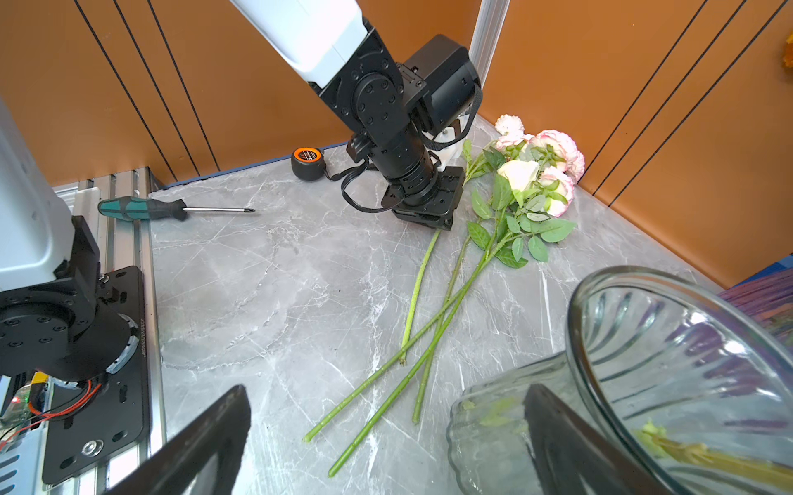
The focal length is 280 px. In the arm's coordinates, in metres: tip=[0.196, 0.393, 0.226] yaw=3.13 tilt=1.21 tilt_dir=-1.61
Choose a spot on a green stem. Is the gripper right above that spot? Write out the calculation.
Green stem: at (416, 287)
Where the gripper would land: (366, 468)
Error right in the image: about 0.058 m
Error up in the image: about 0.174 m
Image right, in the arm's axes = (cos(yaw), sin(yaw)) = (cos(3.13), sin(3.13)) = (-1.000, 0.012)
Image up, in the arm's axes = (-sin(yaw), cos(yaw)) = (-0.012, -1.000)
Move = error right * image right + error up * image up = 0.058 * (-1.000, 0.012) + 0.174 * (-0.012, -1.000) = (-0.060, -0.173) m
Goal = tip + move = (0.196, 0.393) + (-0.060, -0.173) = (0.136, 0.220) m
Distance to move = sqrt((-0.060)^2 + (-0.173)^2) = 0.183 m
Lined up (within 0.02 m)? 0.183 >= 0.02, so no
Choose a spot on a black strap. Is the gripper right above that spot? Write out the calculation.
Black strap: at (477, 102)
Where the gripper would land: (366, 468)
Error right in the image: about 0.096 m
Error up in the image: about 0.257 m
Image right, in the arm's axes = (cos(yaw), sin(yaw)) = (cos(3.13), sin(3.13)) = (-1.000, 0.012)
Image up, in the arm's axes = (-sin(yaw), cos(yaw)) = (-0.012, -1.000)
Move = error right * image right + error up * image up = 0.096 * (-1.000, 0.012) + 0.257 * (-0.012, -1.000) = (-0.099, -0.256) m
Goal = tip + move = (0.196, 0.393) + (-0.099, -0.256) = (0.097, 0.137) m
Distance to move = sqrt((-0.099)^2 + (-0.256)^2) = 0.274 m
Lined up (within 0.02 m)? 0.274 >= 0.02, so no
